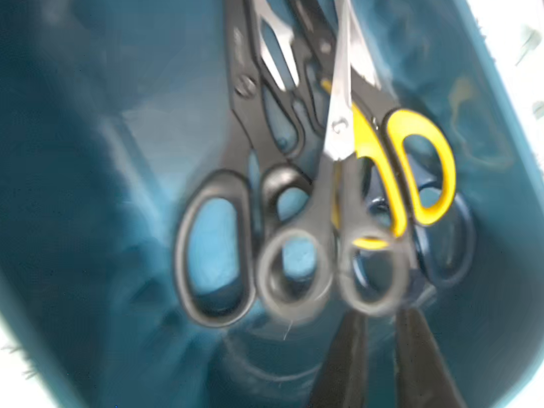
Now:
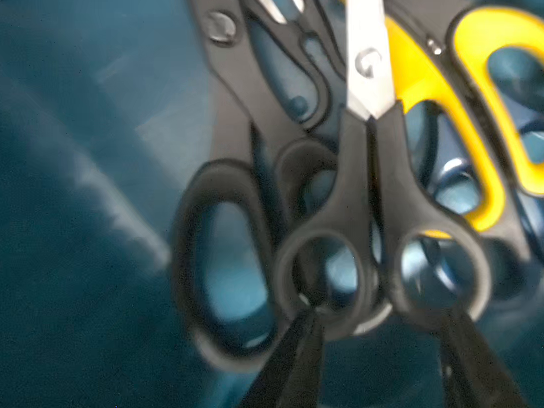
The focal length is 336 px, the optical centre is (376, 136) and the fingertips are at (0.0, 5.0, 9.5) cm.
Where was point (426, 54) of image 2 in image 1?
[370, 128]
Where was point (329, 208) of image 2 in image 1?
[306, 217]
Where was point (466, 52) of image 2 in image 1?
[393, 132]
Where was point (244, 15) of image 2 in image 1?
[260, 80]
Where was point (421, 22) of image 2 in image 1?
[369, 108]
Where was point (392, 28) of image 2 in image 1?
[354, 109]
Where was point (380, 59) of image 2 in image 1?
[346, 127]
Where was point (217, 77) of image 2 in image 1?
[235, 116]
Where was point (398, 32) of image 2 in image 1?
[357, 112]
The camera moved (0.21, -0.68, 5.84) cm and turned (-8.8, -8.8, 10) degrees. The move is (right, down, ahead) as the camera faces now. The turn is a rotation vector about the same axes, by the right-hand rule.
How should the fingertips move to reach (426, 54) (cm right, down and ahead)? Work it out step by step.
Match in image 1: (370, 128)
Lens distortion: small, but non-square pixels can throw off triangulation
Depth ≈ 9.0 cm
Right of the camera ≈ 1.3 cm
Down from the camera ≈ -2.0 cm
Offset = (right, down, depth) - fingertips = (1.3, -2.0, 9.0) - (0.0, 5.0, 9.5) = (1.3, -7.0, -0.5) cm
Between the fingers? no
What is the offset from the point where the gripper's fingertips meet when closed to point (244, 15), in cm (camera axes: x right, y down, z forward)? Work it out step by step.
Match in image 1: (260, 80)
Lens distortion: small
With the camera's turn undone = (260, 80) rotated by (8.8, 8.8, -10) degrees = (300, 46)
Parallax in x = 300 - 244 = 56 px
Pixels from centre = 300 - 376 = -76 px
Depth = (focal length * move right - pixels from centre * move ahead) / parallax = (336 * 0.21 - (-76) * 5.84) / 56 = (70.56 - (-443.84)) / 56 = 514.4 / 56 = 9.2 cm
Right of the camera ≈ -3.6 cm
Down from the camera ≈ -3.1 cm
Offset = (right, down, depth) - fingertips = (-3.6, -3.1, 9.2) - (0.0, 5.0, 9.5) = (-3.6, -8.1, -0.3) cm
Between the fingers? no
